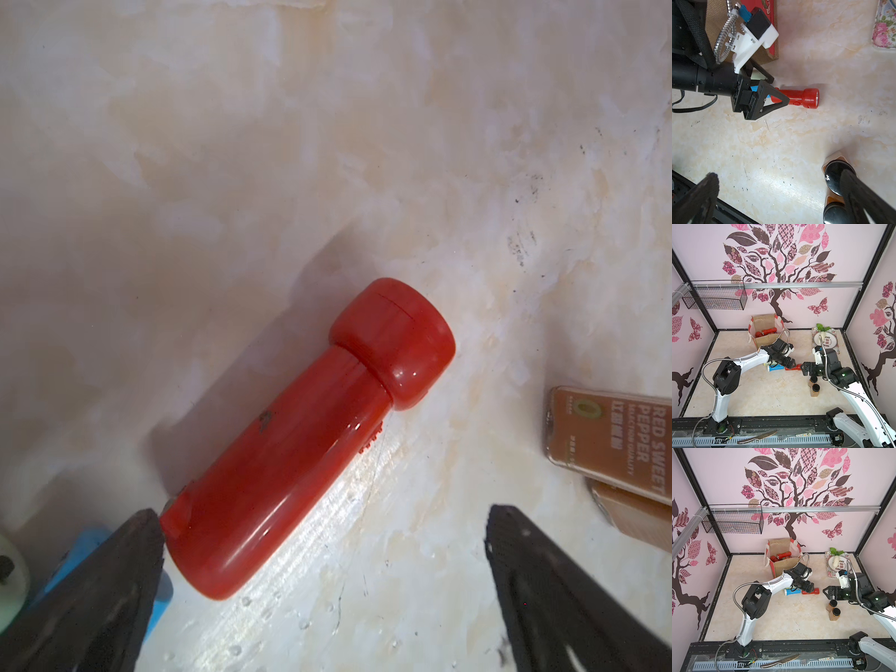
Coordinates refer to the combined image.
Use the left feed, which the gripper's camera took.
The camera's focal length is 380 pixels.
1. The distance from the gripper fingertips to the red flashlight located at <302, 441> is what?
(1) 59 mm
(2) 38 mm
2
